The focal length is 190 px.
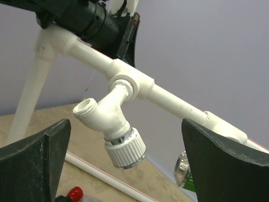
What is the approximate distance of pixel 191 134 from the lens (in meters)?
0.129

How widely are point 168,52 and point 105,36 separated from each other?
457 millimetres

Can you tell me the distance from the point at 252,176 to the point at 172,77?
659 mm

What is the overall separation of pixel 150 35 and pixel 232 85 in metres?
0.341

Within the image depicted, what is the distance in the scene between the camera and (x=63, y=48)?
0.251 meters

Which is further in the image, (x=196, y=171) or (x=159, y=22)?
(x=159, y=22)

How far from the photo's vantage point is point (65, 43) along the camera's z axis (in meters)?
0.249

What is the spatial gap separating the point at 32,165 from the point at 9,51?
0.554m

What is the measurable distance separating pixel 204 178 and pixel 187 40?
62.6 cm

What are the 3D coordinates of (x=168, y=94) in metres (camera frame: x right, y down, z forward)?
(0.047, -0.009, 0.262)

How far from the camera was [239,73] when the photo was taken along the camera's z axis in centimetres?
59.7

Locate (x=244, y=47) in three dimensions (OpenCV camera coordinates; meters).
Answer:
(0.333, -0.163, 0.580)

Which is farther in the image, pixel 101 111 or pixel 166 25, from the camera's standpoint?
pixel 166 25

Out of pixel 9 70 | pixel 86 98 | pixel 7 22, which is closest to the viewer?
pixel 7 22

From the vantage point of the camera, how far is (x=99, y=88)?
0.895 m

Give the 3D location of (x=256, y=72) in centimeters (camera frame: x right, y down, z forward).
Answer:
(36.6, -8.6, 57.4)

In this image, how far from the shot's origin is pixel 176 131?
73.6 cm

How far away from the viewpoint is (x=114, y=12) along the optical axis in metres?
0.307

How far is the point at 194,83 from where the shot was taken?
26.47 inches

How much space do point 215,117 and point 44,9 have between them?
252 mm

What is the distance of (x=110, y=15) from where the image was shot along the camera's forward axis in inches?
11.30

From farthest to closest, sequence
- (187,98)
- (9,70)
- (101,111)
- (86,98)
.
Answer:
(86,98) → (187,98) → (9,70) → (101,111)

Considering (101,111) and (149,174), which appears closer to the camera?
(101,111)
